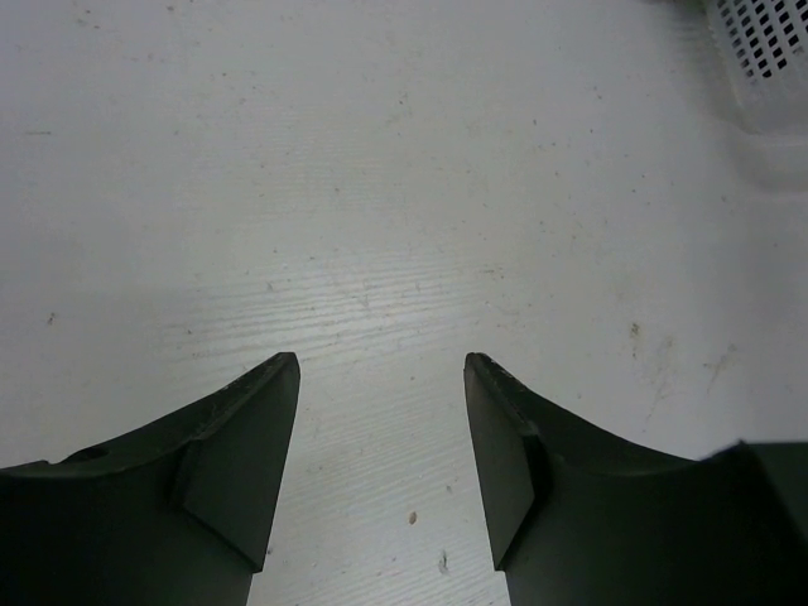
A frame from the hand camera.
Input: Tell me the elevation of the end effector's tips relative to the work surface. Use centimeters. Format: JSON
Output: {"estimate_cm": 10.2}
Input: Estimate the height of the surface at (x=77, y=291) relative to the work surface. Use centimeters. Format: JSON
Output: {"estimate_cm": 0.0}
